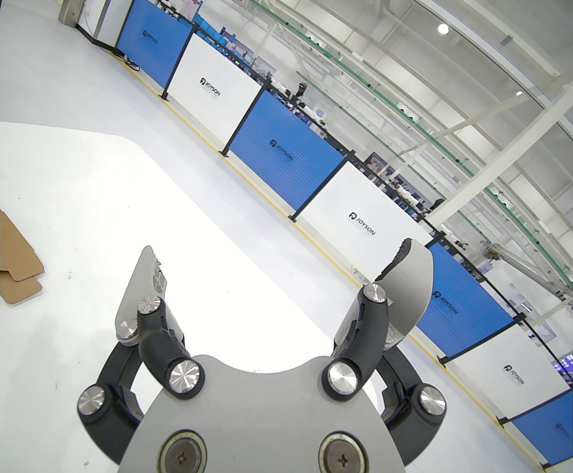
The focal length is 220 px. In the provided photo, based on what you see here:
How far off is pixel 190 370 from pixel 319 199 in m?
2.831

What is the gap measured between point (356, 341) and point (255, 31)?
21.412 feet

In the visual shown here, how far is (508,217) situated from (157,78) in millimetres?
6847

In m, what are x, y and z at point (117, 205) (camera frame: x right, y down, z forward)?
(-0.329, -0.047, 0.454)

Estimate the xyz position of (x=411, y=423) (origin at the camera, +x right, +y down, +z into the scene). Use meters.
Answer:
(0.044, 0.061, 0.063)

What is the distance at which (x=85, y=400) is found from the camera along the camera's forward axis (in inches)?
2.61

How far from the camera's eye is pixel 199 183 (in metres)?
2.141

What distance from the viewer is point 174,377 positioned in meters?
0.061

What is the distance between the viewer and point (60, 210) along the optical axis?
36.7 centimetres

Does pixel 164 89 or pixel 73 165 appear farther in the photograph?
pixel 164 89

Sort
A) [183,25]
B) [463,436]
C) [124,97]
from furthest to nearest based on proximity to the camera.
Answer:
[183,25], [124,97], [463,436]

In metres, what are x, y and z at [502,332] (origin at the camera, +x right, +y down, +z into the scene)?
(2.910, 1.312, 2.464)

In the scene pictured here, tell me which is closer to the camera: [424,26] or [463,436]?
[463,436]

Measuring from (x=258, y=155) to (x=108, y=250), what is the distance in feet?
9.114

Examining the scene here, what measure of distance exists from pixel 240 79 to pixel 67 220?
10.166ft

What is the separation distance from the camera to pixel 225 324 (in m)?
0.414

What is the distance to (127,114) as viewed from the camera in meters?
2.233

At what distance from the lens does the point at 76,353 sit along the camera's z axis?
0.824 feet

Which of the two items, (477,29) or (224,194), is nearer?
(224,194)

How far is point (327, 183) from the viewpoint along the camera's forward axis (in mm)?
2720

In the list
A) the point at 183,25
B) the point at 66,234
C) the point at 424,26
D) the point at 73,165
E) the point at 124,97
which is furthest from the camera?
the point at 424,26

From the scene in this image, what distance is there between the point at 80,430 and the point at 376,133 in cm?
566.4

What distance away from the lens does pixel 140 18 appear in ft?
9.776
